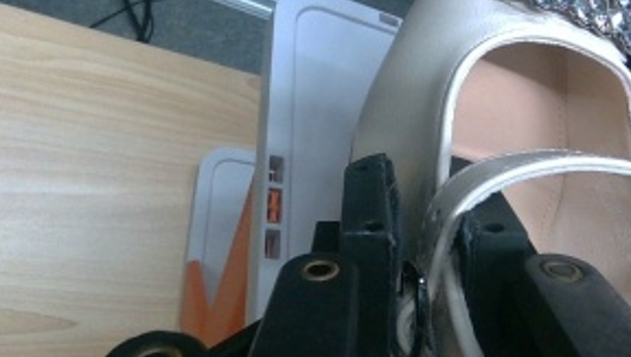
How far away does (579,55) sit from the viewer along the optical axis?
0.526ft

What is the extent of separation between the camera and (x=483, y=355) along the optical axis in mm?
74

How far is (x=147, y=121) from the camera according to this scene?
13.32 inches

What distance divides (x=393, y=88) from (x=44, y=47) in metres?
0.28

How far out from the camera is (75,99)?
1.067 feet

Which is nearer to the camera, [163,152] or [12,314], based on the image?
[12,314]

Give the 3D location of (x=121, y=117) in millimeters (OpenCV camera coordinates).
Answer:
(-128, -41, 333)

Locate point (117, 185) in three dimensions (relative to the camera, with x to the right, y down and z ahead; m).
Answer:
(-0.124, 0.004, 0.315)

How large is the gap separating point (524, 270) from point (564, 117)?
115mm

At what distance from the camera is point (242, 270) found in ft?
0.57

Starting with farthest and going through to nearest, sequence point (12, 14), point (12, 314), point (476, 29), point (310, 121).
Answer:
point (12, 14)
point (12, 314)
point (310, 121)
point (476, 29)

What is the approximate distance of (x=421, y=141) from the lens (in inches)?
4.85

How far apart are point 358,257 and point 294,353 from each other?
2.5 centimetres

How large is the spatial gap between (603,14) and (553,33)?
2.6 cm

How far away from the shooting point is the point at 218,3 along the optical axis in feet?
3.75

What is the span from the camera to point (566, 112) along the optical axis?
0.16 m

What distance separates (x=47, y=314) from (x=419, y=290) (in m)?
0.26

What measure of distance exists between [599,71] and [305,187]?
0.367 feet

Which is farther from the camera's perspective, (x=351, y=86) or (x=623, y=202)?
(x=351, y=86)

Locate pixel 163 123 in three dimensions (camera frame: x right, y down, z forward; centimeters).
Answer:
(-10.4, -3.8, 34.2)

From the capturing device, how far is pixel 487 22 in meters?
0.14

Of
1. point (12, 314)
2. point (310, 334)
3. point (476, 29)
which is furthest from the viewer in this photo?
point (12, 314)

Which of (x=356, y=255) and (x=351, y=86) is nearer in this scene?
(x=356, y=255)
